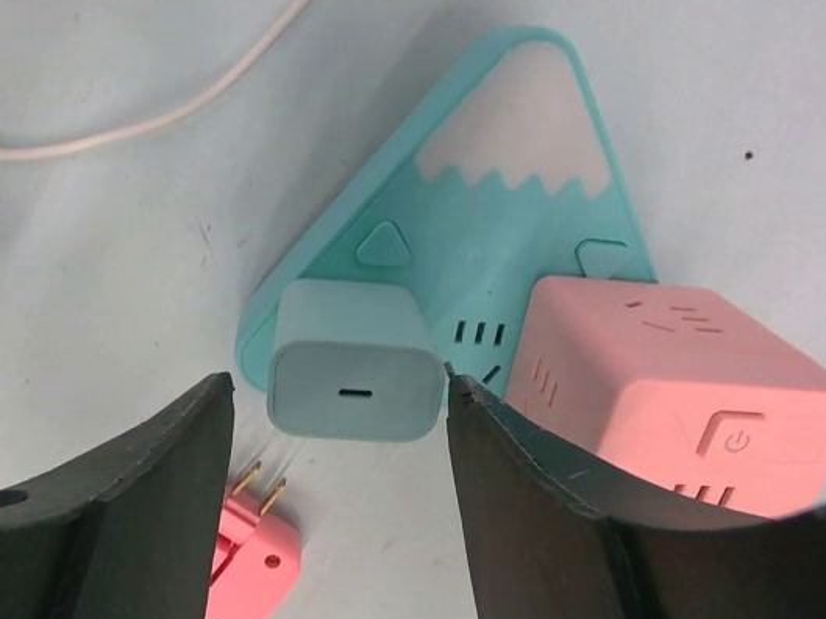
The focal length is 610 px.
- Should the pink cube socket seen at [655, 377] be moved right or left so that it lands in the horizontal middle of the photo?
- Left.
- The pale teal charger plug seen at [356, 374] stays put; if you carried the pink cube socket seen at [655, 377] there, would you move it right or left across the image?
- Left.
